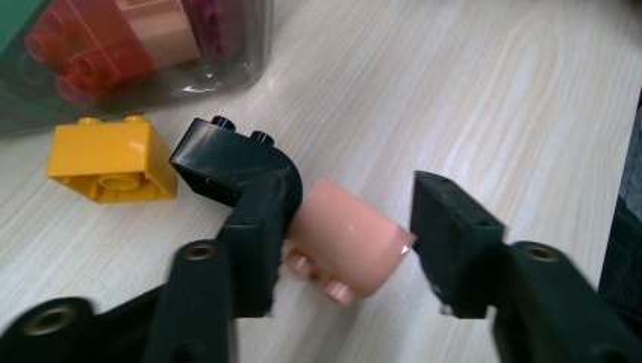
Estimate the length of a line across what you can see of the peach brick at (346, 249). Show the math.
Physical span ≈ 3.2 cm
Edges: (296, 215), (387, 277)
Apparent span = √((387 - 296)² + (277 - 215)²) = 110 px
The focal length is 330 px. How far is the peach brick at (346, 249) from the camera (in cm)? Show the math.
Distance from the camera = focal length · physical span / apparent span = 330 · 3.2 / 110 = 9.6 cm
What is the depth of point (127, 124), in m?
0.115
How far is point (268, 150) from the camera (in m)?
0.116
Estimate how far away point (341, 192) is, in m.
0.096
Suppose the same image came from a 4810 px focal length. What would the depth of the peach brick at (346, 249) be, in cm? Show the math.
Distance from the camera = focal length · physical span / apparent span = 4810 · 3.2 / 110 = 139.9 cm
